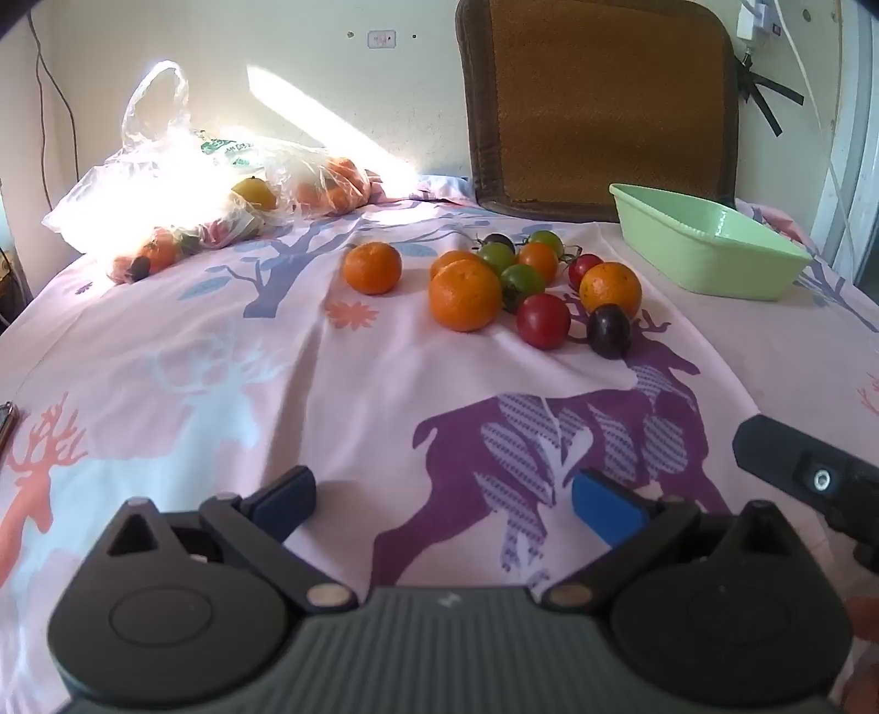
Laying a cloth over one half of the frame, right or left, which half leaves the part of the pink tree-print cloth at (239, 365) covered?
left
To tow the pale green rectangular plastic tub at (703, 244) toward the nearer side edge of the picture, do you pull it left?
no
